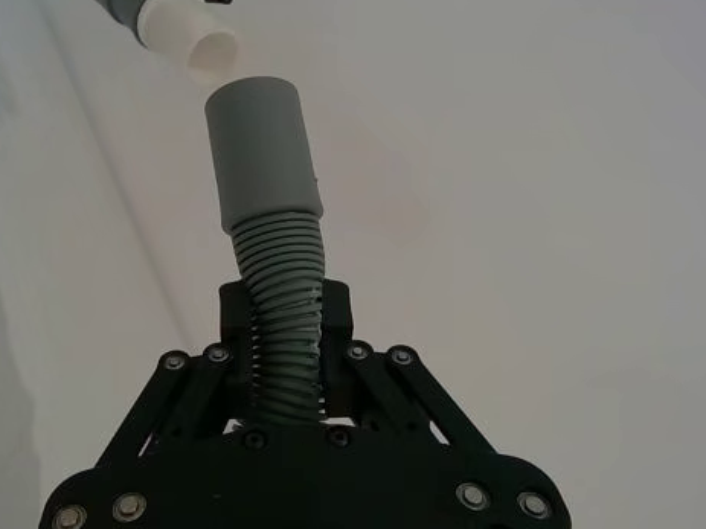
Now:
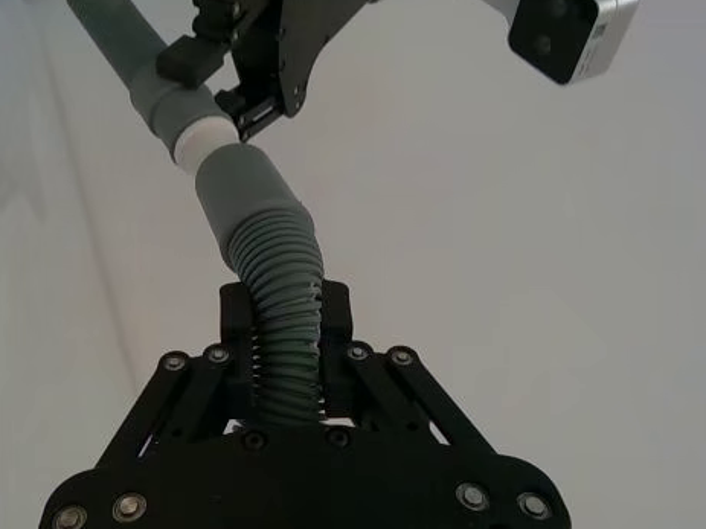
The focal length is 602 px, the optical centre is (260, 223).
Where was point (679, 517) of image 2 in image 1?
out of view
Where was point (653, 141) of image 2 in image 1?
out of view
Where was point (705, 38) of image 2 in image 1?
out of view
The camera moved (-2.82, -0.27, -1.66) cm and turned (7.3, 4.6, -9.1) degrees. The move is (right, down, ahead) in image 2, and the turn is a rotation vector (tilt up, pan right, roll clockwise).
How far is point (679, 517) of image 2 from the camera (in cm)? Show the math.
Match in image 1: out of view, so can't triangulate
Depth by eye ≈ 61.1 cm
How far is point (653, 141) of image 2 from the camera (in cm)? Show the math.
Match in image 1: out of view, so can't triangulate
Depth by eye ≈ 78.9 cm
